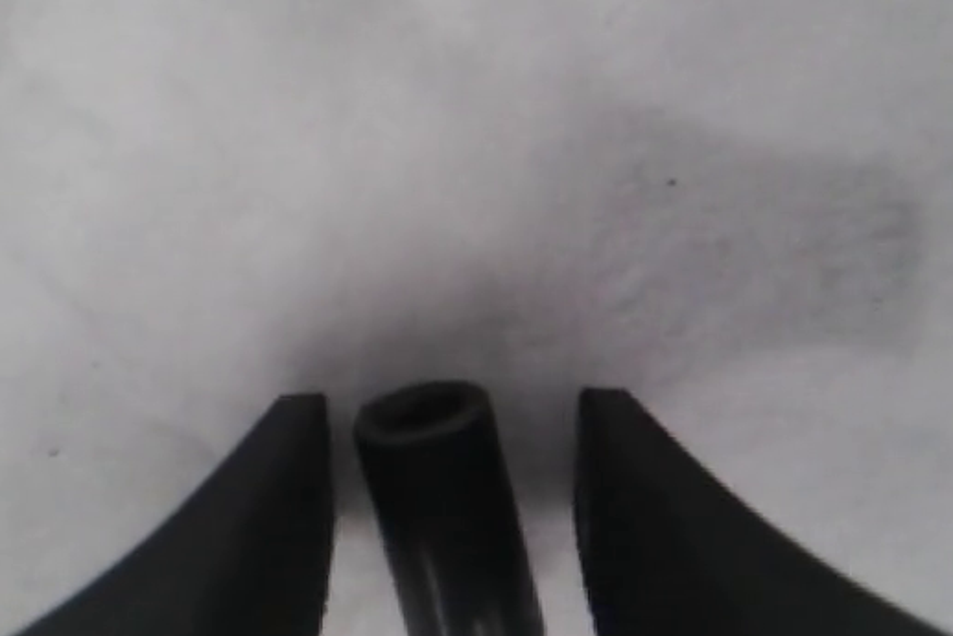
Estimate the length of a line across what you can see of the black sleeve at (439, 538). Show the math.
Physical size ~ 1.6 cm
Edge pixels: (388, 552), (516, 517)
Apparent size = sqrt((516 - 388)**2 + (552 - 517)**2) = 133 px
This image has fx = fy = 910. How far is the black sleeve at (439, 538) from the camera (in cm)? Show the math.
Distance = focal length * physical size / apparent size = 910 * 1.6 / 133 = 10.9 cm
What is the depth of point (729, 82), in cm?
11.7
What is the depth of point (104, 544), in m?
0.124
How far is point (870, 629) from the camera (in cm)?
6.7
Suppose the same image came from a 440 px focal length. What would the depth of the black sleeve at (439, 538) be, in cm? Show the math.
Distance = focal length * physical size / apparent size = 440 * 1.6 / 133 = 5.3 cm
